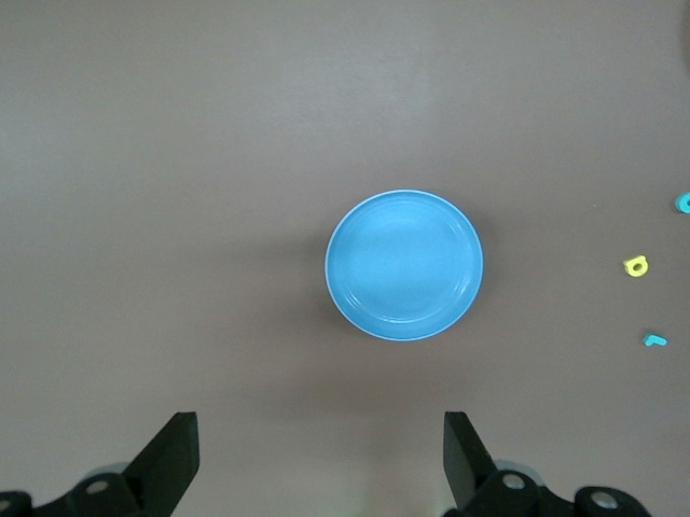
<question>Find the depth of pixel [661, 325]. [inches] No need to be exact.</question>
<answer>22 inches.</answer>
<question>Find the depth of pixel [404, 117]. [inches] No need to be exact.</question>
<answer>20 inches.</answer>
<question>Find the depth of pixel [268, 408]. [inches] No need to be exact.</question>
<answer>24 inches.</answer>
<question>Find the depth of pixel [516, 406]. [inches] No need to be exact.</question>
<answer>23 inches.</answer>
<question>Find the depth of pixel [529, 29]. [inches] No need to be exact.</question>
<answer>19 inches.</answer>
